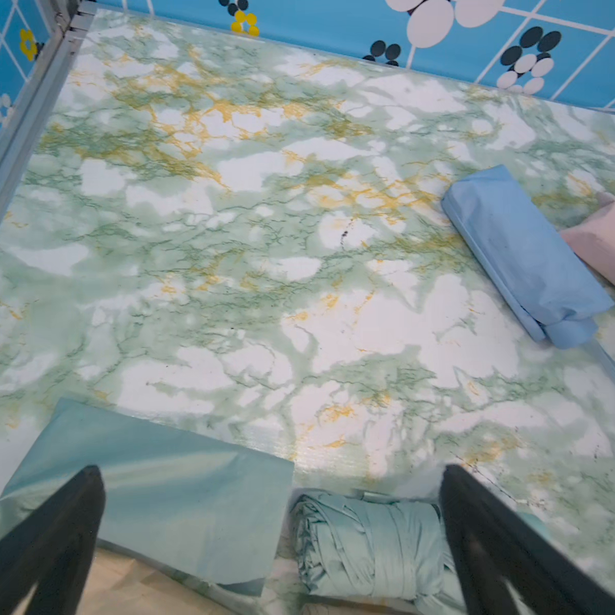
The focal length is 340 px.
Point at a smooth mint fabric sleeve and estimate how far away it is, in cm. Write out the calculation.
Pixel: (198, 494)
Endpoints: (19, 465), (280, 529)
Span in the image = √((280 - 19)² + (529 - 465)²) = 269 px
Real span ≈ 16.7 cm
Depth = focal length · real span / span in the image = 340 · 16.7 / 269 = 21.1 cm
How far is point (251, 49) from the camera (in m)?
0.440
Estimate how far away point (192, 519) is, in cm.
21.3
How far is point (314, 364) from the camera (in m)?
0.302
